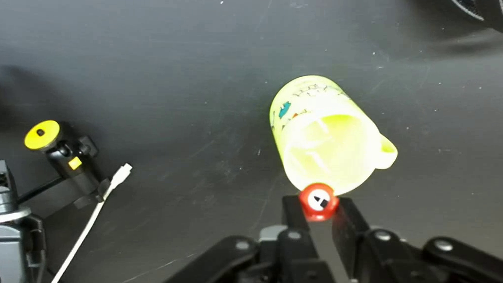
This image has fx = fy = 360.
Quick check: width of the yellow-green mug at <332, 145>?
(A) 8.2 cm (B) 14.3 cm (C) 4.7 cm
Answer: A
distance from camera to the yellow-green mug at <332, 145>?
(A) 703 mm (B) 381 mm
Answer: B
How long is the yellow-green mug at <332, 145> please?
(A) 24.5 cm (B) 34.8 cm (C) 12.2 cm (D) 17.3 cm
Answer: C
